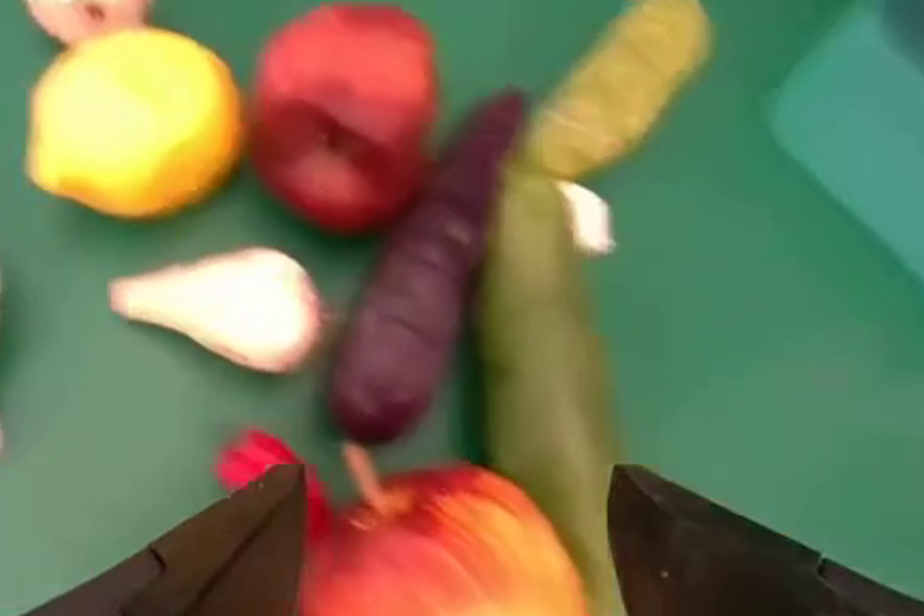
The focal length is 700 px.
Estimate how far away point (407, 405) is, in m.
0.223
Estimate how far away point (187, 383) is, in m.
0.237
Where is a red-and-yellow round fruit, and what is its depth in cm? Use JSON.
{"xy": [443, 614], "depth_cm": 17.0}
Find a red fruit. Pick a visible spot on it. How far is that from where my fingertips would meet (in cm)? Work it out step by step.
Where the fingertips would meet: pixel (438, 498), depth: about 11.0 cm
Red fruit: pixel (349, 110), depth: about 21.7 cm
Ahead = object depth - fingertip depth = 21.7 - 11.0 = 10.7 cm
Right of the fingertips: about -1.8 cm
Down from the fingertips: about -10.3 cm
Straight-line distance = sqrt(ahead^2 + right^2 + down^2) = sqrt(10.7^2 + (-1.8)^2 + (-10.3)^2) = 15.0 cm
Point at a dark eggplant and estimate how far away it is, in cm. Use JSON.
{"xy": [422, 287], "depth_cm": 22.6}
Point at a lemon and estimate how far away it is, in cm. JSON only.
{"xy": [135, 118], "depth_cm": 21.2}
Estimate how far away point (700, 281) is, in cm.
31.3
